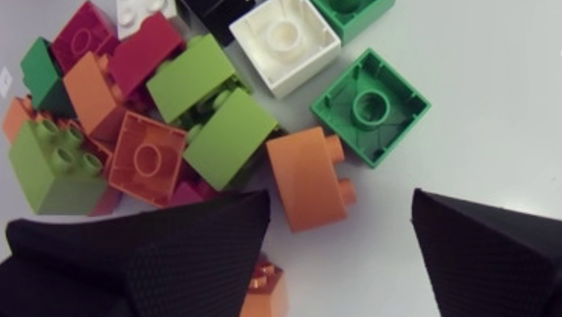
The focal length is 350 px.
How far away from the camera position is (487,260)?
62 millimetres

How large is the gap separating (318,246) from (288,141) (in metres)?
0.052

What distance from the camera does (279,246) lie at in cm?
14.3

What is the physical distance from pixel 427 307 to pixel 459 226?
0.249 feet

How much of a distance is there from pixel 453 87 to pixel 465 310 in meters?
0.098

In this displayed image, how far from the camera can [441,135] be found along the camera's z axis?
0.134 m

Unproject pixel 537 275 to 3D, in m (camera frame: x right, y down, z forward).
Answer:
(0.041, 0.021, 0.043)

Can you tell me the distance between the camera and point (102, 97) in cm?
12.5

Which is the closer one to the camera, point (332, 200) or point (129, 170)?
point (332, 200)

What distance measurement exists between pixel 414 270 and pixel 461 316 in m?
0.060

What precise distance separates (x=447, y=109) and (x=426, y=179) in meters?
0.032

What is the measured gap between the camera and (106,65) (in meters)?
0.128

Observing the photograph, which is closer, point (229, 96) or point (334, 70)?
point (229, 96)

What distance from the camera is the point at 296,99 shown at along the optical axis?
0.144 meters

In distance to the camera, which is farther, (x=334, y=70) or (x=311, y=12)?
(x=334, y=70)

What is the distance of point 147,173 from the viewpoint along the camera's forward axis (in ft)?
0.429

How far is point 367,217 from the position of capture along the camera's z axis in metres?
0.138

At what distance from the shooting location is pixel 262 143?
119mm

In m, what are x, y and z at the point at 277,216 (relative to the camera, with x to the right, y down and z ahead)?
(-0.002, 0.024, 0.144)

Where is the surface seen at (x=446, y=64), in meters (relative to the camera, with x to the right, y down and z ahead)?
(0.072, -0.041, 0.135)
